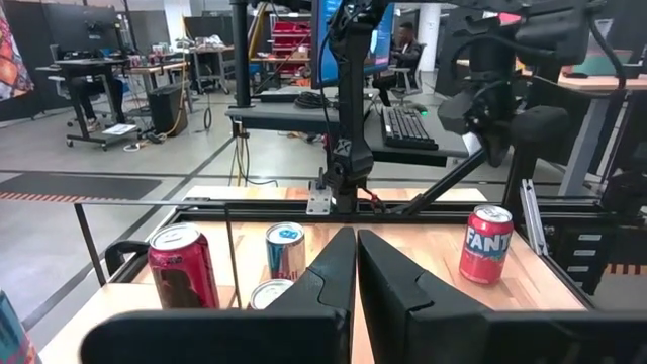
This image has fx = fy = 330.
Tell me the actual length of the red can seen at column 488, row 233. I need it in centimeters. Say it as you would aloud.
thirteen centimetres

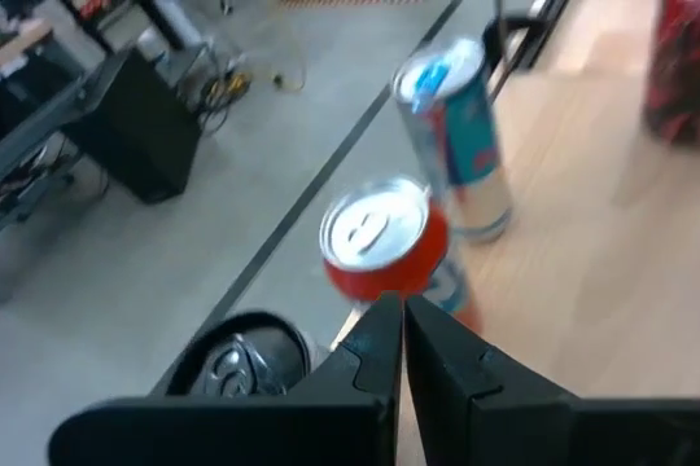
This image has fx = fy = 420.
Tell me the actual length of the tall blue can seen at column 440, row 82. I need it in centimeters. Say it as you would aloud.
thirteen centimetres

